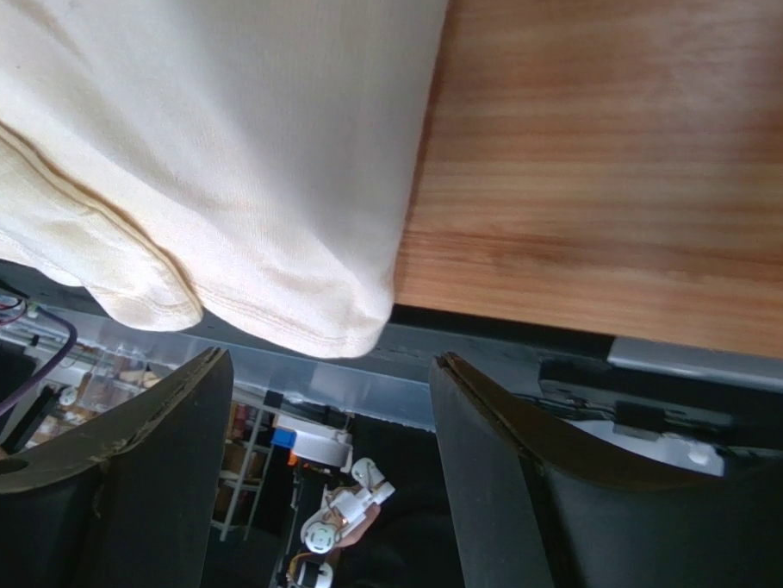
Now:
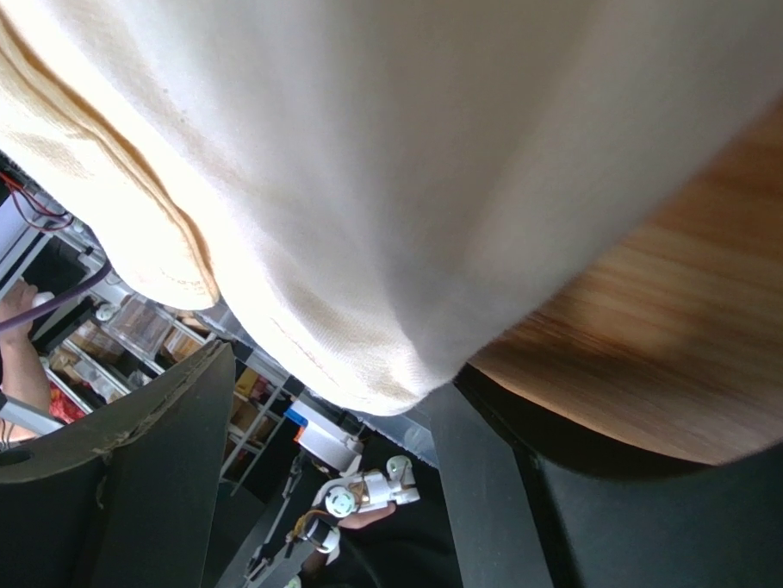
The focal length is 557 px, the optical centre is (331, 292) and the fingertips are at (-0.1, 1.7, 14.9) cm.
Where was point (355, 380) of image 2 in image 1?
[328, 324]
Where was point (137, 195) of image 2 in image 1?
[129, 245]
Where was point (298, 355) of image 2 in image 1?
[281, 326]
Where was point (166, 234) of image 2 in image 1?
[153, 270]
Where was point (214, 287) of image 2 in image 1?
[198, 303]
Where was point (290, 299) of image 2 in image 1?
[267, 280]
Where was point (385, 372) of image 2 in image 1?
[347, 309]
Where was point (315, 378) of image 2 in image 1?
[298, 340]
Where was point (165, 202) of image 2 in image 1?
[150, 245]
